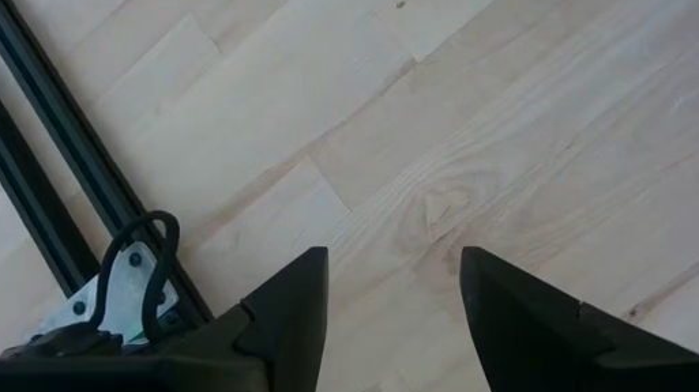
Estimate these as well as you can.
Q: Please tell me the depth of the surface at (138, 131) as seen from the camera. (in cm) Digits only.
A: 32.1
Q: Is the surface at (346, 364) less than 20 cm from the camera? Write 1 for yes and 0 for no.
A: 0
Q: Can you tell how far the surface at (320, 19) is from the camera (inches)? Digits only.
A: 11.5
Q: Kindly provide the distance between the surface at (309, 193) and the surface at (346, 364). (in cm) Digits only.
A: 10.9
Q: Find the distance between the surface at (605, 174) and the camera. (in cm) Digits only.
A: 24.4
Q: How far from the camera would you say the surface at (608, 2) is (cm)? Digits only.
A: 24.9
